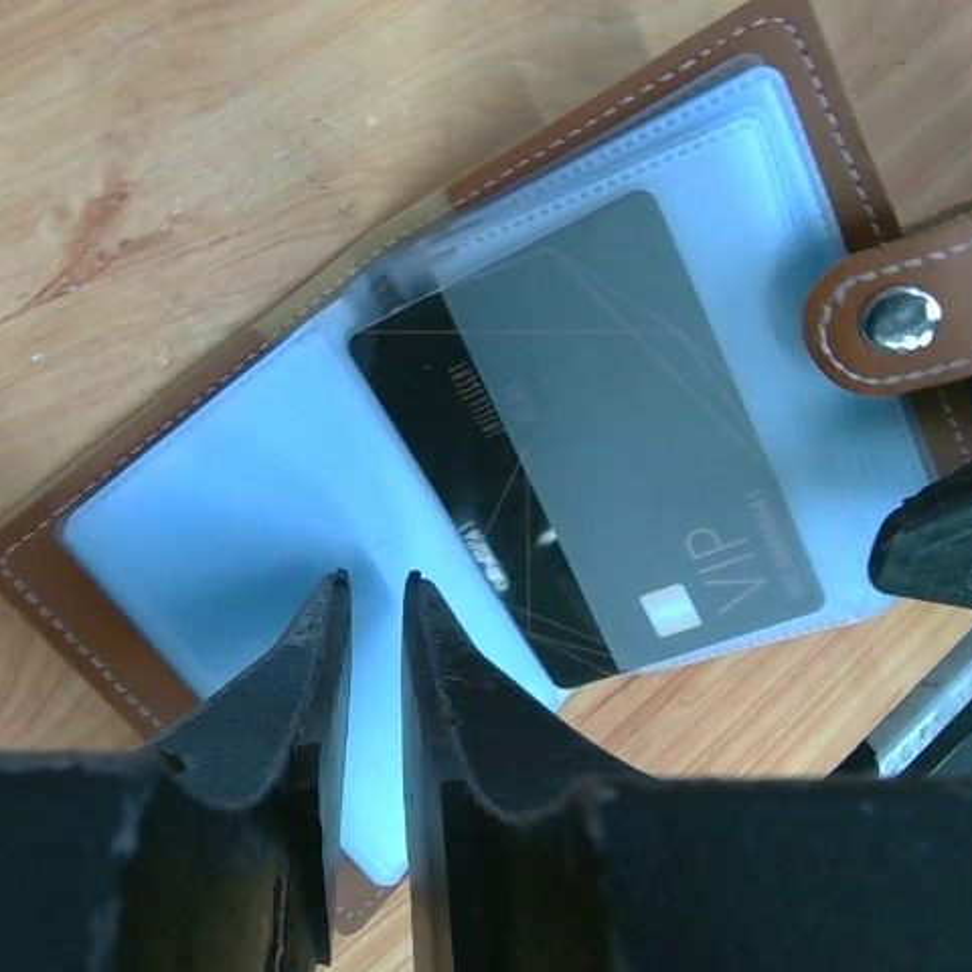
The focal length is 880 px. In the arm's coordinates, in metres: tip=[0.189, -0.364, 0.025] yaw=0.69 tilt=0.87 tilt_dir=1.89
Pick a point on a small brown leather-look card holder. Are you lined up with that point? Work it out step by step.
Small brown leather-look card holder: pixel (266, 480)
Where the gripper would land if lowered vertically: (345, 580)
Offset right in the image: about -0.019 m
Offset up in the image: about 0.020 m
Image right, in the arm's axes = (cos(yaw), sin(yaw)) = (cos(0.69), sin(0.69)) = (0.771, 0.637)
Image up, in the arm's axes = (-sin(yaw), cos(yaw)) = (-0.637, 0.771)
Move = offset right * image right + offset up * image up = -0.019 * (0.771, 0.637) + 0.020 * (-0.637, 0.771) = (-0.027, 0.003) m
Goal = tip + move = (0.189, -0.364) + (-0.027, 0.003) = (0.162, -0.361) m
Length of the move = sqrt((-0.027)^2 + 0.003^2) = 0.027 m
Lined up (within 0.02 m)? 0.027 >= 0.02, so no
